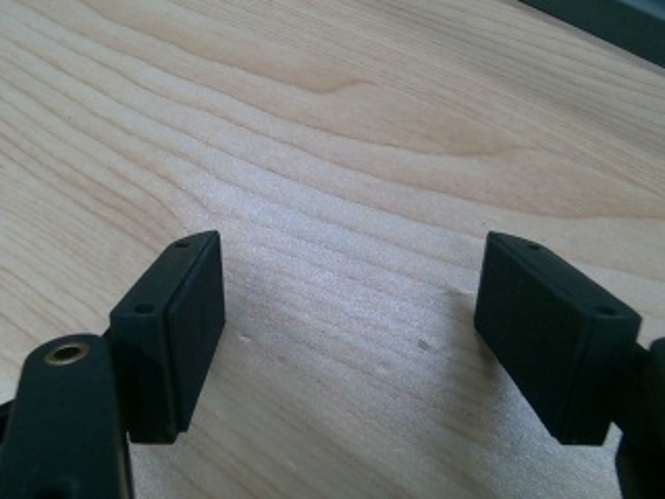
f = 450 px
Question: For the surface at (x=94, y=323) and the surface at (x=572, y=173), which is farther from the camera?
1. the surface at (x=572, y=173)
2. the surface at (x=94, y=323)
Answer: 1. the surface at (x=572, y=173)

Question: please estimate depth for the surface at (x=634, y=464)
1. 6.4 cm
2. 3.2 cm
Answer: 1. 6.4 cm

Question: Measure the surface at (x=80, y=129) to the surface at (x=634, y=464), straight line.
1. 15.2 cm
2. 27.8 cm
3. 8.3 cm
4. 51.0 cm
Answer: 1. 15.2 cm

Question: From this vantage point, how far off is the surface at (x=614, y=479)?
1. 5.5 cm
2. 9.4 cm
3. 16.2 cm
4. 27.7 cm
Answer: 2. 9.4 cm

